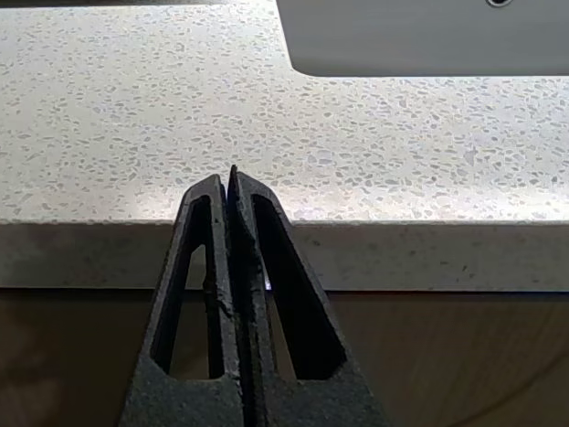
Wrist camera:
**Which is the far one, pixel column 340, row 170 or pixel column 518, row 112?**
Pixel column 518, row 112.

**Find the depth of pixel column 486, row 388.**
Roughly 0.343 meters.

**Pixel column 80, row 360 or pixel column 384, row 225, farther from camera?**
Pixel column 80, row 360.

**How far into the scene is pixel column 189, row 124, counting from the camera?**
Roughly 0.301 meters.

